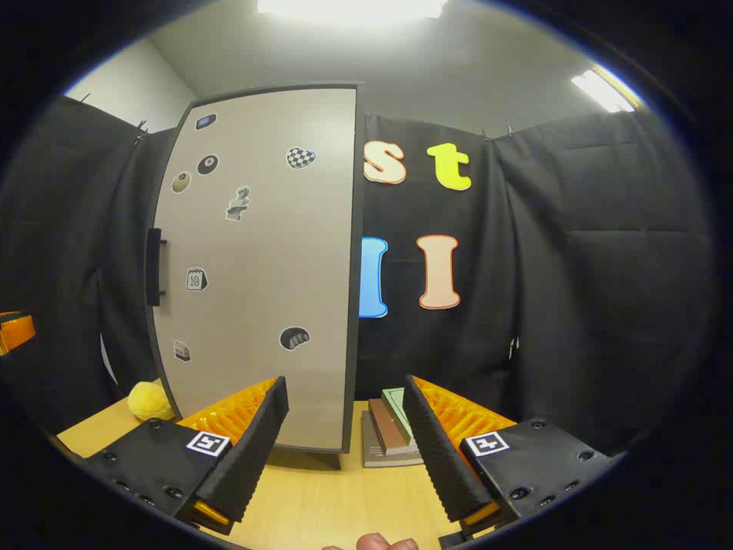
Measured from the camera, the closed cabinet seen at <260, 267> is 348 millimetres away.
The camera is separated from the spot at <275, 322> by 353 millimetres.
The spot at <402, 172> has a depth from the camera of 1025 millimetres.
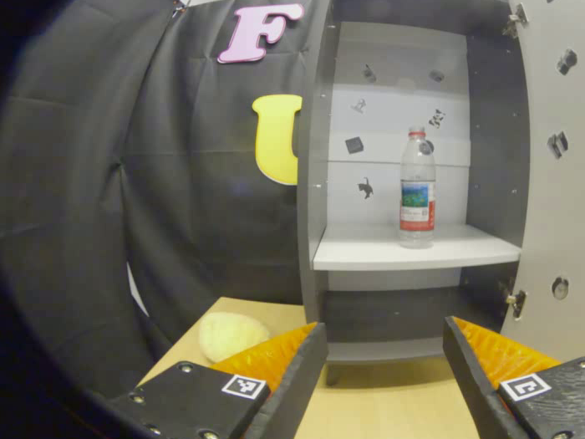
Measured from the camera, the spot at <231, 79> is 778 millimetres away.
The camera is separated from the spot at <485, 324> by 406 millimetres.
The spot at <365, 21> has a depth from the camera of 511 millimetres.
